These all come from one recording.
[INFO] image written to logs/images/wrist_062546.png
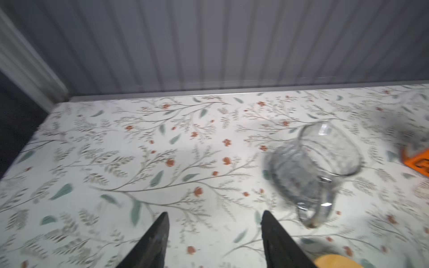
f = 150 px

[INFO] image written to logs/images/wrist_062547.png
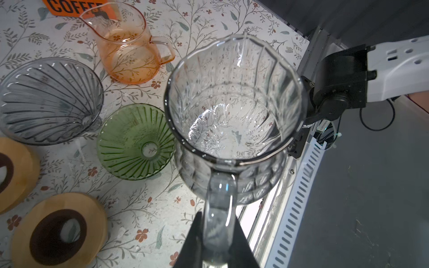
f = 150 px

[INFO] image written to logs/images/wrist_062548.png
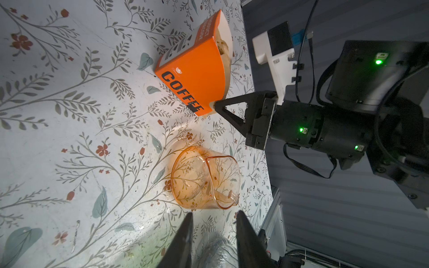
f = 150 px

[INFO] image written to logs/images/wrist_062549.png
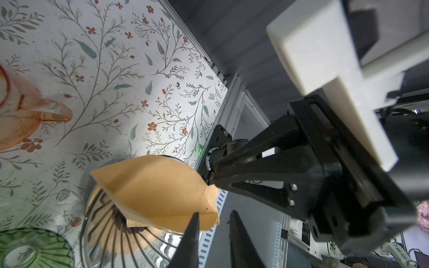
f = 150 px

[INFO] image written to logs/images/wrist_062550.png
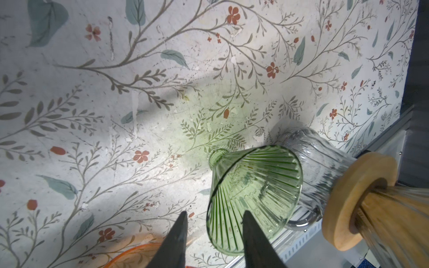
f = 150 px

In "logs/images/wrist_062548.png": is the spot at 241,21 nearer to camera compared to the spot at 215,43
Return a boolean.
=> false
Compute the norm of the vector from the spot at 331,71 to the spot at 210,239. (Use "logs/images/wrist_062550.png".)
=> about 27.9 centimeters
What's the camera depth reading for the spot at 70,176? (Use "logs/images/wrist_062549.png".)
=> about 22.2 centimeters
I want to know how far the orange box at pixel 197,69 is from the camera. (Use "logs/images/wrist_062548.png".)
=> about 20.5 centimeters
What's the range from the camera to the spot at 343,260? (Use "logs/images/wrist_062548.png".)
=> about 60.7 centimeters
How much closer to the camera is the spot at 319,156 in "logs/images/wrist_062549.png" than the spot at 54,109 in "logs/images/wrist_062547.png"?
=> 16.4 centimeters
